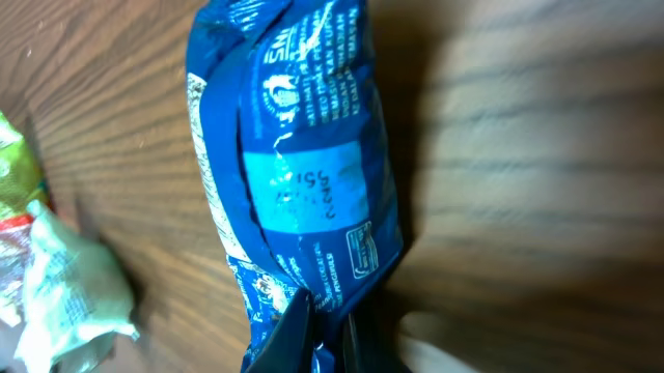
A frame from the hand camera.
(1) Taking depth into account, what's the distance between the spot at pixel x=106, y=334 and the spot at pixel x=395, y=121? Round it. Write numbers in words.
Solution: eight inches
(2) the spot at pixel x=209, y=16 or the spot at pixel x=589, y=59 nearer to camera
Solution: the spot at pixel x=589, y=59
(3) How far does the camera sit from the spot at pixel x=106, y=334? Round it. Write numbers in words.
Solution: seven inches
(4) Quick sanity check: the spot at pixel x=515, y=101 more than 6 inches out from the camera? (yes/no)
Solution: no
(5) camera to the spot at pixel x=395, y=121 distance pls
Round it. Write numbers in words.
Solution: three inches
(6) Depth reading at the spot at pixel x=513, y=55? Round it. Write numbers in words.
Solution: three inches
